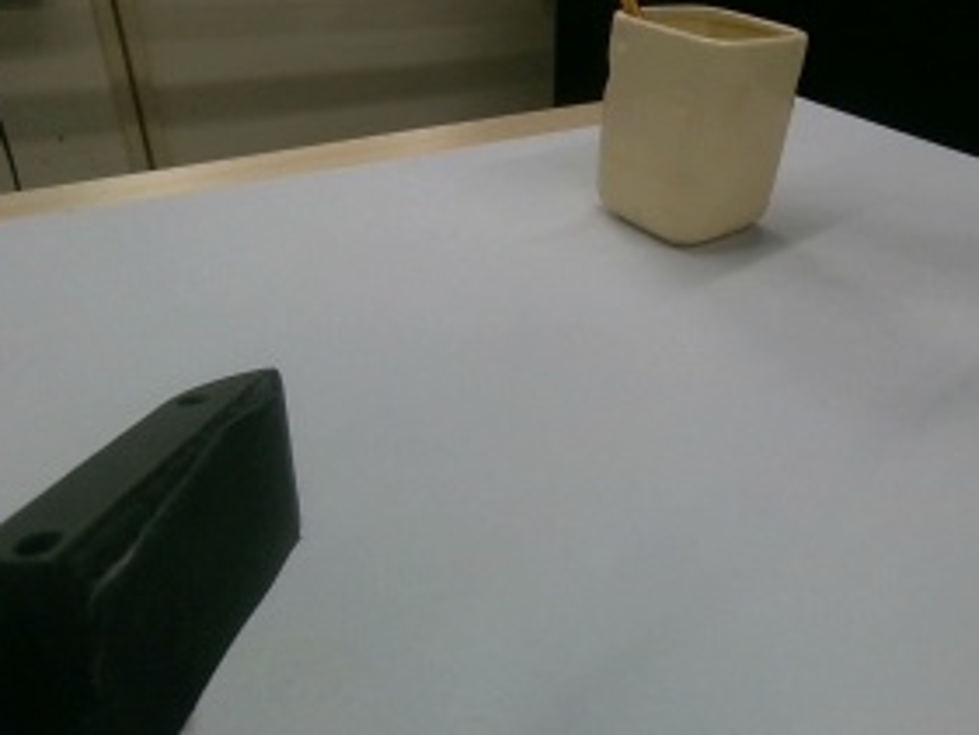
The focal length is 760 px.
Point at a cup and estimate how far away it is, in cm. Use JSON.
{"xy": [698, 123], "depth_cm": 37.4}
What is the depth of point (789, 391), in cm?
31.2
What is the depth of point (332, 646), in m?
0.197
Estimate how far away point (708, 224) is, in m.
0.409
